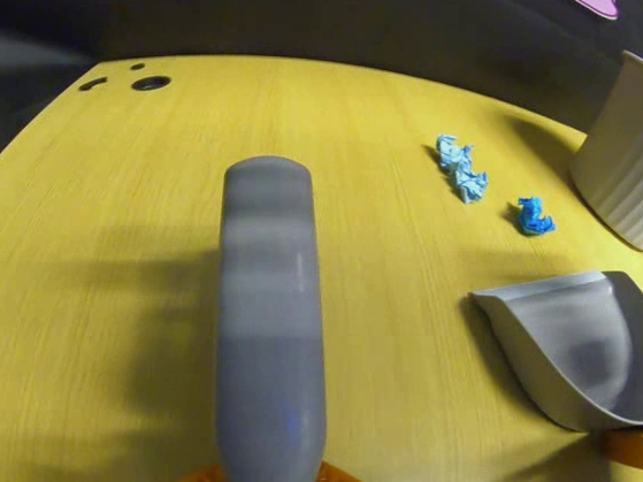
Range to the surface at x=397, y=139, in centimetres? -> Approximately 39.8 cm.
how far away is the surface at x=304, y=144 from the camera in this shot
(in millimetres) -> Roughly 362 mm from the viewpoint.
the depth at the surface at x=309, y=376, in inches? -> Depth: 4.0 in.
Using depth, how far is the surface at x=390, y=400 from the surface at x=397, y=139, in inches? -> approx 12.3 in
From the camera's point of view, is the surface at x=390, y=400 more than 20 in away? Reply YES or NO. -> NO
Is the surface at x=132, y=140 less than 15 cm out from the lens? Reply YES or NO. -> NO
